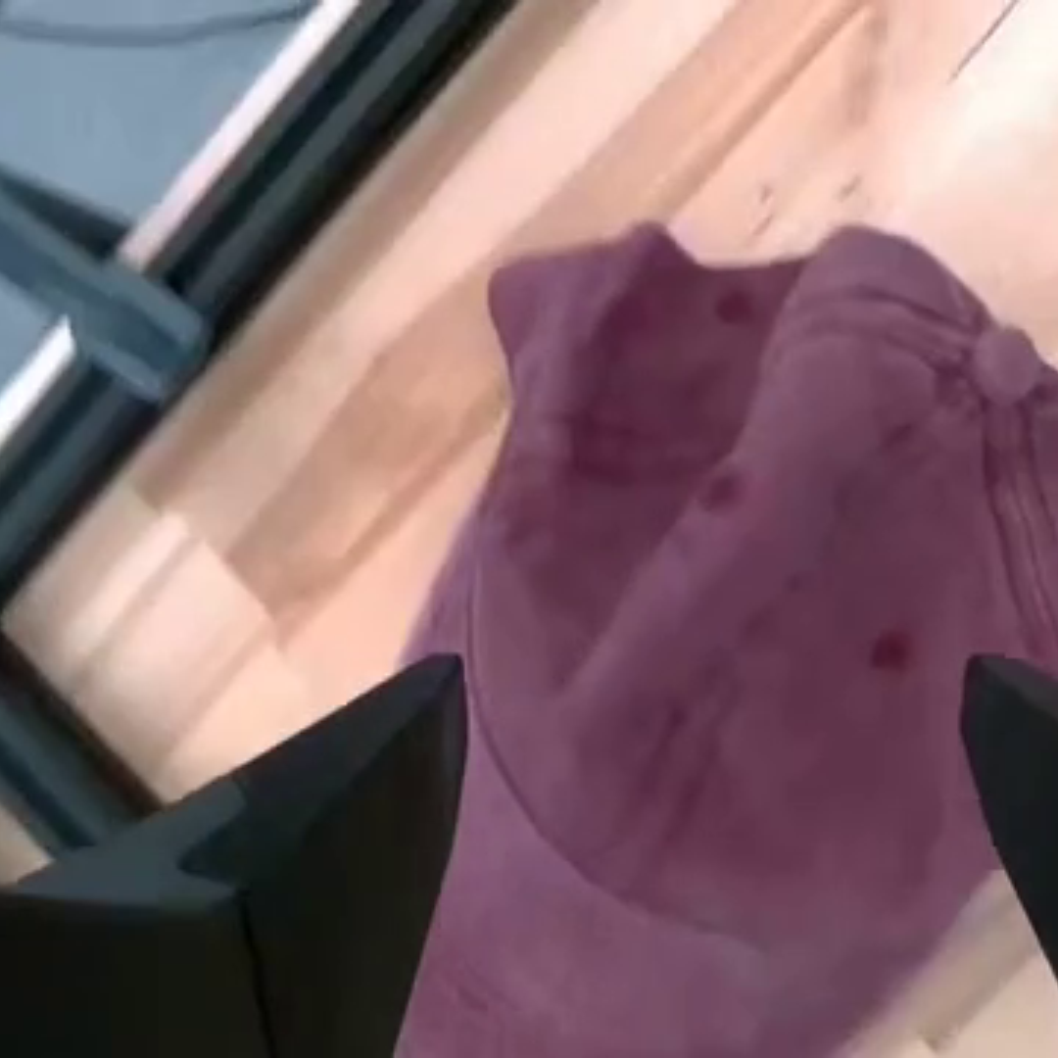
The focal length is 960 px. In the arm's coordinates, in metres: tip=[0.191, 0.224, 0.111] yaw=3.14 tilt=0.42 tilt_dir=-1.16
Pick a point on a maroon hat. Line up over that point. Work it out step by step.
Maroon hat: at (868, 589)
Going straight down, the gripper lands at: (759, 654)
Offset right in the picture ≈ 0.021 m
Offset up in the picture ≈ 0.012 m
Picture right, in the arm's axes = (cos(yaw), sin(yaw)) = (cos(3.14), sin(3.14)) = (-1.000, 0.002)
Picture up, in the arm's axes = (-sin(yaw), cos(yaw)) = (-0.002, -1.000)
Move = offset right × picture right + offset up × picture up = 0.021 × (-1.000, 0.002) + 0.012 × (-0.002, -1.000) = (-0.021, -0.012) m
Goal = tip + move = (0.191, 0.224) + (-0.021, -0.012) = (0.170, 0.212) m
Distance to move = √((-0.021)² + (-0.012)²) = 0.024 m
Lined up before moving (within 0.02 m)? 0.024 ≥ 0.02, so no
